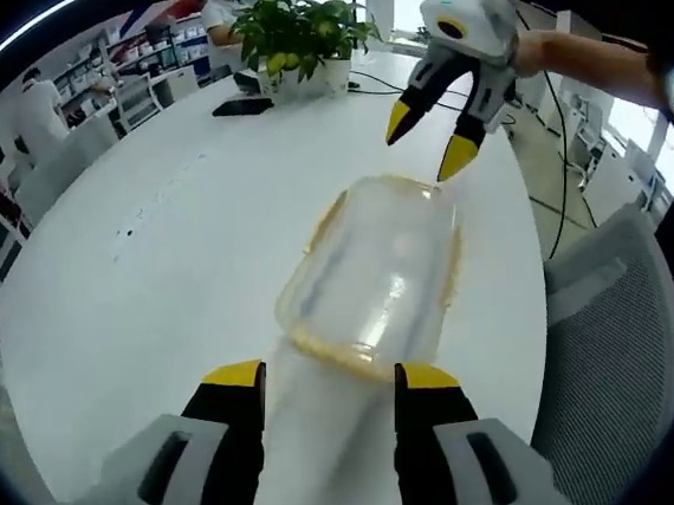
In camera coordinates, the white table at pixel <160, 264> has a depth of 10.2 inches.
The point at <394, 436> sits 6.2 inches from the camera.
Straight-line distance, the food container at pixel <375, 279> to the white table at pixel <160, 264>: 10.3 inches.
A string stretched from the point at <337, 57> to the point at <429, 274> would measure 23.7 inches.
